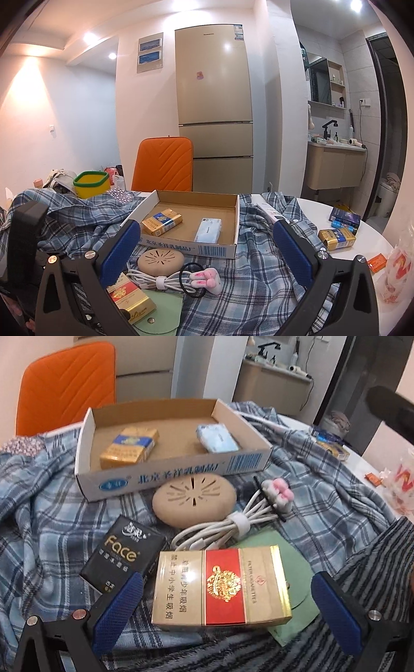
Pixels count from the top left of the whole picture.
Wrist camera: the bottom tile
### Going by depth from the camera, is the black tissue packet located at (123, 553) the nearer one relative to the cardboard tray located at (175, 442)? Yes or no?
Yes.

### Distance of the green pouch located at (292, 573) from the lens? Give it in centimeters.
Roughly 15.1 centimeters.

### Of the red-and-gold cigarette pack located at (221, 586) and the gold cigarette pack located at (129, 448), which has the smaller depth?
The red-and-gold cigarette pack.

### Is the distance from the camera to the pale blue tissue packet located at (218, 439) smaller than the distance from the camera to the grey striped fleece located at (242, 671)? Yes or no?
No.

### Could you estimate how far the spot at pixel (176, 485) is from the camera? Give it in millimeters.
Roughly 208 millimeters.

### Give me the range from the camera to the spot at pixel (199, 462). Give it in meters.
Roughly 0.221 meters.

